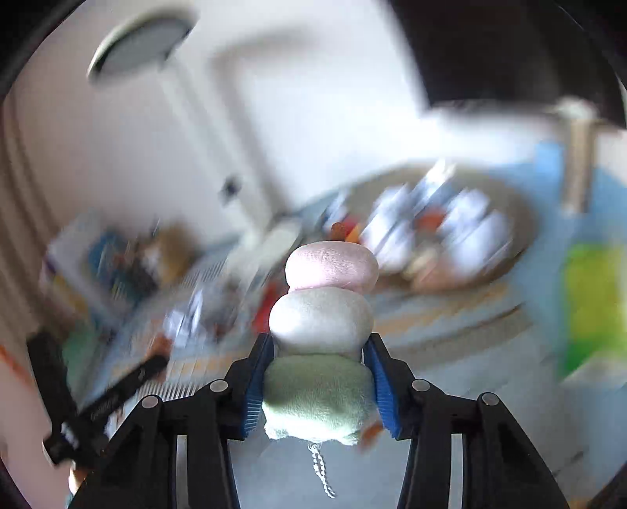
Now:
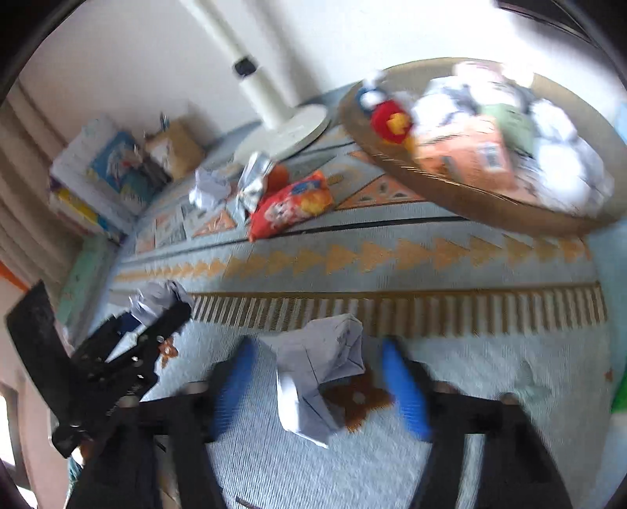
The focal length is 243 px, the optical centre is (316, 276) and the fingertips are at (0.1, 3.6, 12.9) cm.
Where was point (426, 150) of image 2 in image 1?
[380, 254]
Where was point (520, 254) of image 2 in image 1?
[458, 308]
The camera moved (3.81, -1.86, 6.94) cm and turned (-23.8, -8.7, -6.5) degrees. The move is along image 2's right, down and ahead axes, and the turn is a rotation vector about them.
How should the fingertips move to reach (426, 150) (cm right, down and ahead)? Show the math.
In image 1: (380, 254)
Lens distortion: too large to triangulate
Depth ≈ 11.6 cm
Right of the camera ≈ 6.4 cm
Down from the camera ≈ -7.3 cm
Offset = (right, down, depth) - fingertips = (6.4, -7.3, 11.6) - (0.1, 3.6, 12.9) = (6.3, -10.9, -1.3) cm
If I closed now, would that point be between the fingertips? no
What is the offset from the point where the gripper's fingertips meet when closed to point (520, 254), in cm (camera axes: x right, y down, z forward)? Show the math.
In image 1: (458, 308)
Lens distortion: too large to triangulate
Depth ≈ 11.6 cm
Right of the camera ≈ 13.4 cm
Down from the camera ≈ -1.5 cm
Offset = (right, down, depth) - fingertips = (13.4, -1.5, 11.6) - (0.1, 3.6, 12.9) = (13.3, -5.1, -1.3) cm
If I closed now, would that point be between the fingertips? no
